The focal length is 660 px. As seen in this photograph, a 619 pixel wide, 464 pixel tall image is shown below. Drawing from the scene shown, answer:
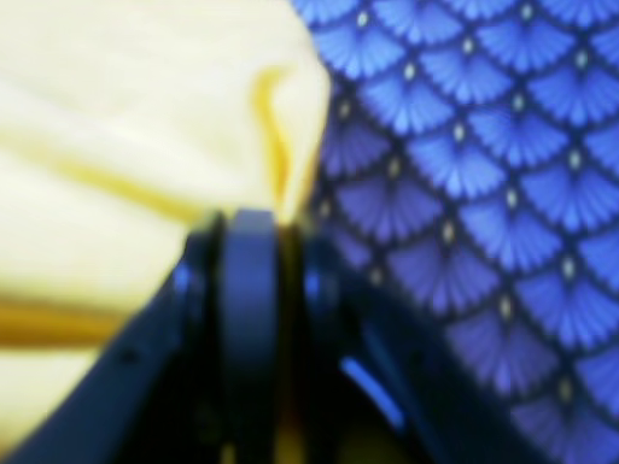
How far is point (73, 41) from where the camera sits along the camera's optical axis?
0.209 m

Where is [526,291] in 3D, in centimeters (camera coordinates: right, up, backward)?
(6.5, -1.8, -20.1)

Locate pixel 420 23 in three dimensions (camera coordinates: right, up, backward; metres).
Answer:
(0.039, 0.073, -0.248)

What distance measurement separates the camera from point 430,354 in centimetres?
8.1

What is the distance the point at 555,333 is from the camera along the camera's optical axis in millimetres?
196

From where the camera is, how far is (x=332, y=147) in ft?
0.730

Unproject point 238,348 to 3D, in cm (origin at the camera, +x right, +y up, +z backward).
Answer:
(-1.0, -1.6, -8.8)

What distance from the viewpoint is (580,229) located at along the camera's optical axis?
212mm

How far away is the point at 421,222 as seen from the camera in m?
0.210

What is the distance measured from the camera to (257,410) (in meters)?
0.091

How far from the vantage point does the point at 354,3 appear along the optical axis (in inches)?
9.85

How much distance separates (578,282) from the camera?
0.668 ft
